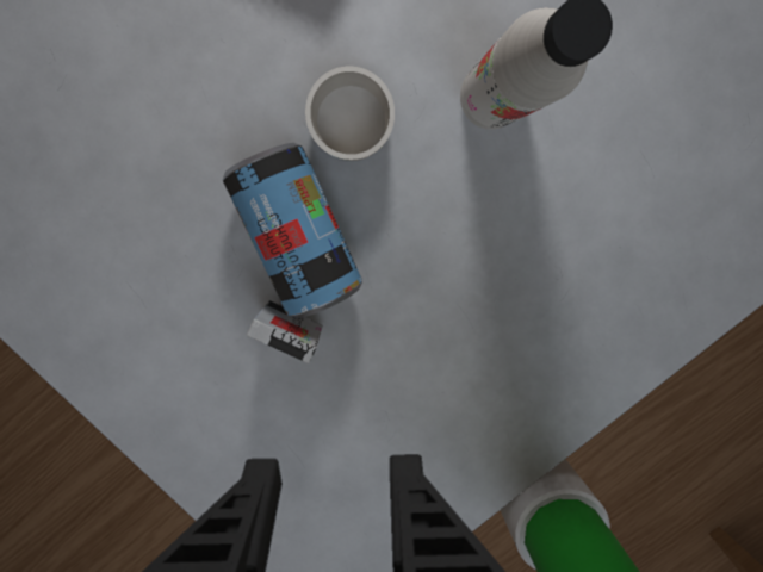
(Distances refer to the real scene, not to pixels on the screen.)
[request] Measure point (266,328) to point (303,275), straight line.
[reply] 2 inches
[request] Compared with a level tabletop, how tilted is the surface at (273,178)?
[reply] 13 degrees
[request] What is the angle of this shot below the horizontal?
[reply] 79 degrees
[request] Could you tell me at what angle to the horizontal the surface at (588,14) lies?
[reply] 0 degrees
